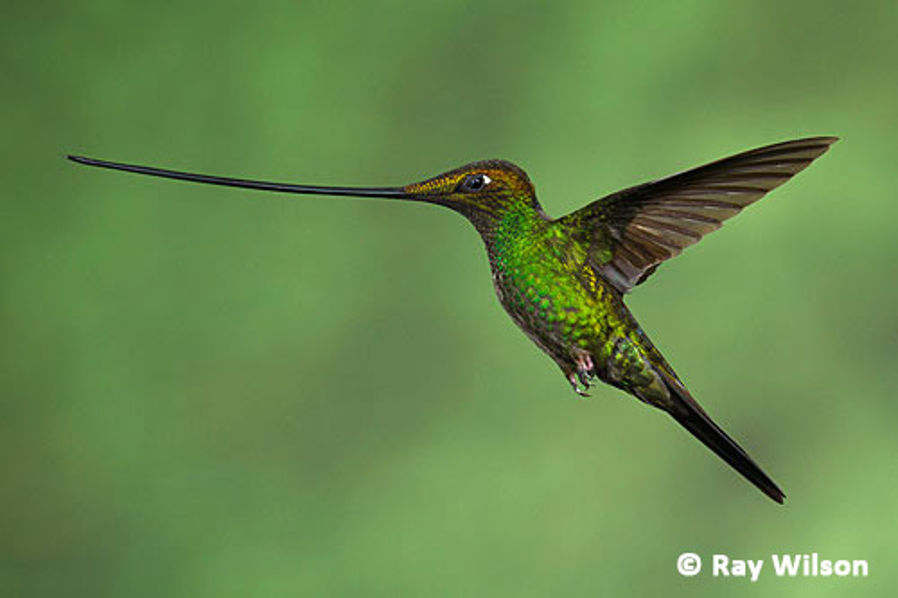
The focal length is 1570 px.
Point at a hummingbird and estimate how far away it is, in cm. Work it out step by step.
Pixel: (591, 261)
Edges: (74, 158), (780, 492)
Span in pixels = sqrt((780 - 74)^2 + (492 - 158)^2) = 781 px
Real span ≈ 20.8 cm
Depth = focal length * real span / span in pixels = 1570 * 20.8 / 781 = 41.8 cm
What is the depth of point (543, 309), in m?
0.415
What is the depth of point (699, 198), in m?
0.401
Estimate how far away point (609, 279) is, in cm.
43.4
